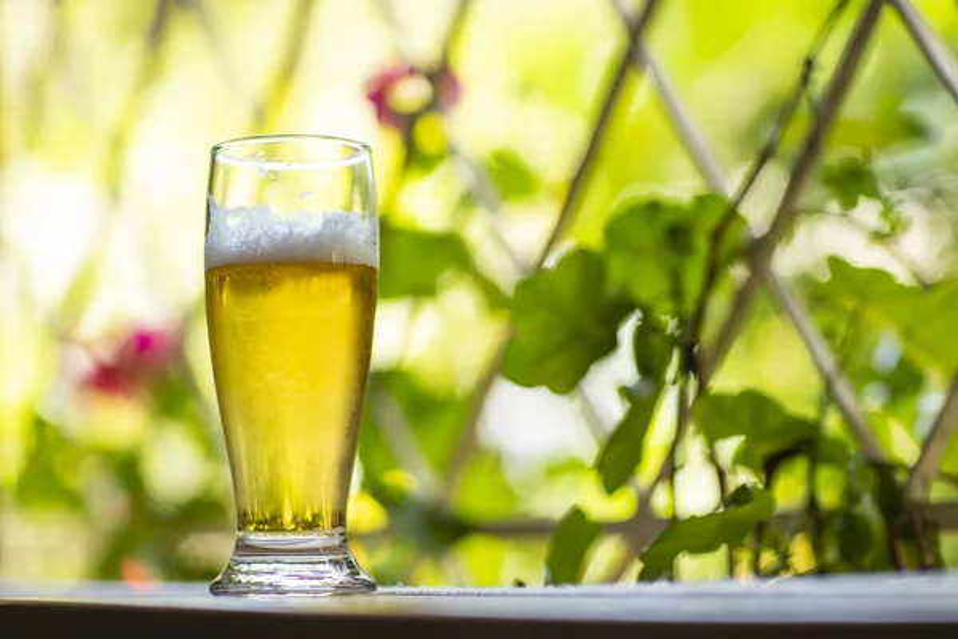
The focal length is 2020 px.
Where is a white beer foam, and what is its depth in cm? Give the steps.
Location: (289, 237)
Edges: (206, 234), (377, 240)
Span in pixels = √((377 - 206)² + (240 - 234)²) = 171 px
Actual span ≈ 6.8 cm
Depth = focal length × actual span / span in pixels = 2020 × 6.8 / 171 = 80.3 cm
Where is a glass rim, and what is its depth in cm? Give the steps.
Location: (291, 165)
Edges: (211, 152), (371, 152)
Span in pixels = 371 - 211 = 160 px
Actual span ≈ 6.6 cm
Depth = focal length × actual span / span in pixels = 2020 × 6.6 / 160 = 83.3 cm
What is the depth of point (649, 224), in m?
1.041
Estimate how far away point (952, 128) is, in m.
1.124
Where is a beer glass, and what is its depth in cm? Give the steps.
Location: (291, 350)
Edges: (291, 136), (291, 593)
Span in pixels = 593 - 136 = 457 px
Actual span ≈ 18.1 cm
Depth = focal length × actual span / span in pixels = 2020 × 18.1 / 457 = 80.0 cm
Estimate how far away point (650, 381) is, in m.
0.989
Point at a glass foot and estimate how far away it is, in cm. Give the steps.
Location: (291, 566)
Edges: (225, 567), (371, 577)
Span in pixels = √((371 - 225)² + (577 - 567)²) = 146 px
Actual span ≈ 5.7 cm
Depth = focal length × actual span / span in pixels = 2020 × 5.7 / 146 = 78.9 cm
